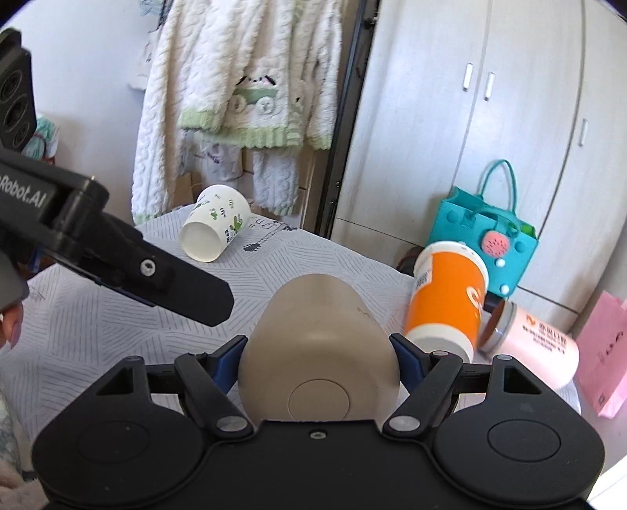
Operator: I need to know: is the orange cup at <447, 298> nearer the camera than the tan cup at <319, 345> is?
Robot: no
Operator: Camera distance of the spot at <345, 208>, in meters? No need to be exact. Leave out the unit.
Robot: 0.97
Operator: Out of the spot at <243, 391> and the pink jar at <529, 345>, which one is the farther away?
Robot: pink jar at <529, 345>
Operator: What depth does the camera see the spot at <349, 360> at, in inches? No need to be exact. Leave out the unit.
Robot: 4
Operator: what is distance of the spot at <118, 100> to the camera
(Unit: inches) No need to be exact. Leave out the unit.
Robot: 35
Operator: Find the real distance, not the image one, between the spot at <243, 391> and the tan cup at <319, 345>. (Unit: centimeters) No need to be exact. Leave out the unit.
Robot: 4
